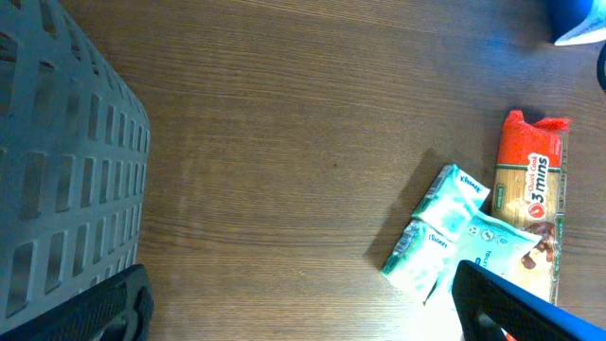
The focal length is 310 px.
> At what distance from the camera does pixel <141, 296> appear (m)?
Around 0.092 m.
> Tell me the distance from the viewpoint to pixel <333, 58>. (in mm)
Around 363 mm.
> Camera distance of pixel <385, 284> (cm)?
Maybe 36.8 cm.
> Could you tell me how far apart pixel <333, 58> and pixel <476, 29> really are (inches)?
~7.9 in
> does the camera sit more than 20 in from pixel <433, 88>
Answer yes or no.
no
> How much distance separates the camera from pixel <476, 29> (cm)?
Around 39.8 cm.
